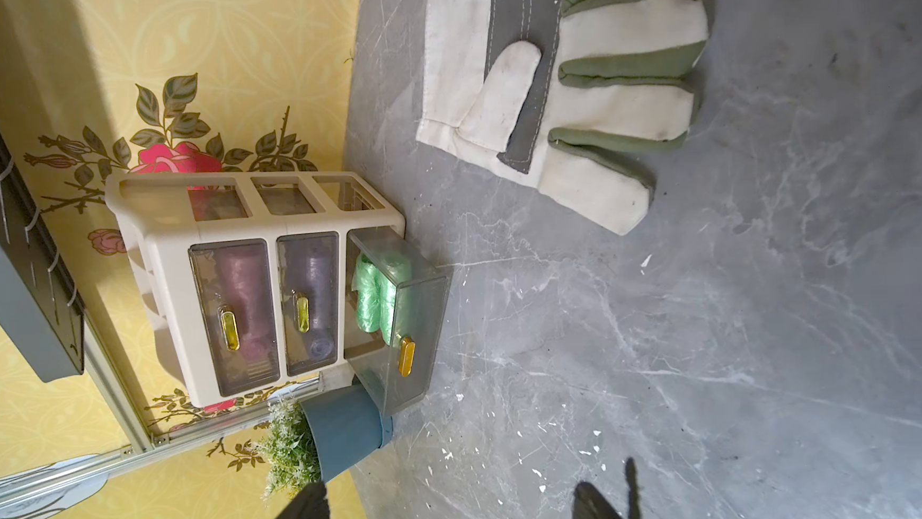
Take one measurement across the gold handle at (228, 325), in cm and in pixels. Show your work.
Physical size: about 4.9 cm
Opposite edges: (224, 305), (233, 351)
Apparent size = sqrt((233 - 224)^2 + (351 - 305)^2) = 47 px
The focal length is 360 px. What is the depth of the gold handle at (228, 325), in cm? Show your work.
Depth = focal length * physical size / apparent size = 360 * 4.9 / 47 = 37.5 cm
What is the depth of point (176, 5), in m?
0.402
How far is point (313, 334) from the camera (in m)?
0.444
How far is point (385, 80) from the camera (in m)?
0.434
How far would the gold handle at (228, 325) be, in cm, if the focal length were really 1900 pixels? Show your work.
Depth = focal length * physical size / apparent size = 1900 * 4.9 / 47 = 198.1 cm
